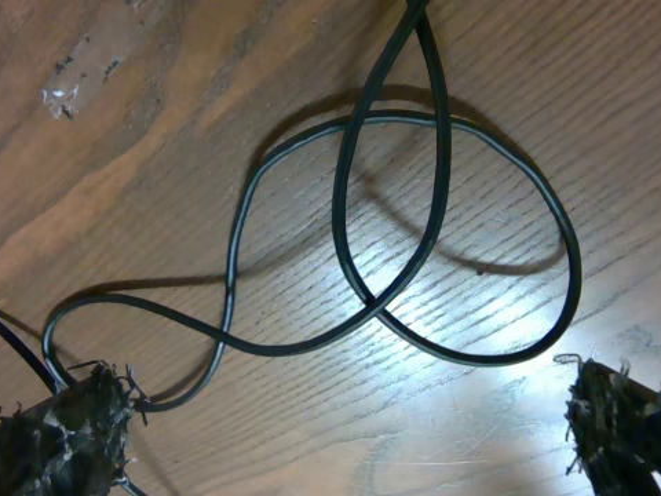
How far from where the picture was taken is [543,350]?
20.2cm

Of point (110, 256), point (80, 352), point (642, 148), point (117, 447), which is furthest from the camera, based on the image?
point (80, 352)

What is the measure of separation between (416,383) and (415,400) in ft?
0.036

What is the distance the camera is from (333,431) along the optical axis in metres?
0.242

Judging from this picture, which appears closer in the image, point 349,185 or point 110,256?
point 349,185

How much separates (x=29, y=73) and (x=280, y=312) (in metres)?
0.140

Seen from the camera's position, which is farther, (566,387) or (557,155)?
(566,387)

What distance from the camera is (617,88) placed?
155mm

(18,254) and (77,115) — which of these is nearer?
(77,115)

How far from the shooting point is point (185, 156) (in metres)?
0.182

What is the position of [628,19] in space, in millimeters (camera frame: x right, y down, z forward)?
(100, -76, 146)

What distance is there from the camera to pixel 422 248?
0.184 meters

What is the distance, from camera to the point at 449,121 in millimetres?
163

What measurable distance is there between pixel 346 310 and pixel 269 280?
3.8 cm

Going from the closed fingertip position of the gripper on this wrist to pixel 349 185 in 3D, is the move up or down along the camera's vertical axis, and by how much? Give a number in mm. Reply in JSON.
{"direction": "up", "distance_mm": 60}

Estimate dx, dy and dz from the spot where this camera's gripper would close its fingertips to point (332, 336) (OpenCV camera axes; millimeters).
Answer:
(0, 7, 115)

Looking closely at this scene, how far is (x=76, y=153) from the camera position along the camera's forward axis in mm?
186

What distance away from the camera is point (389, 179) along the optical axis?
17.8cm

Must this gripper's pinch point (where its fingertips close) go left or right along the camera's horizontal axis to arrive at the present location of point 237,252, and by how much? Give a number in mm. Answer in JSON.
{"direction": "left", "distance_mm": 42}

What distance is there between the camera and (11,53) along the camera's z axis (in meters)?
0.171

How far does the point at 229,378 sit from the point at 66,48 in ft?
0.534

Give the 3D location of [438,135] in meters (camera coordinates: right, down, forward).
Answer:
(0.040, -0.042, 0.165)

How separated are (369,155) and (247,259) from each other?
7.2 cm

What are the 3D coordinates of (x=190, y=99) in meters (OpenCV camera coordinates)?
(-0.054, -0.057, 0.172)

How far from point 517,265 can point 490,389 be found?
0.069m

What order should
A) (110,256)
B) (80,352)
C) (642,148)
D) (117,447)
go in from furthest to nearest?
1. (80,352)
2. (110,256)
3. (642,148)
4. (117,447)

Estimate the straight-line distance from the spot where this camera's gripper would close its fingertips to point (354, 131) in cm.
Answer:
10.3
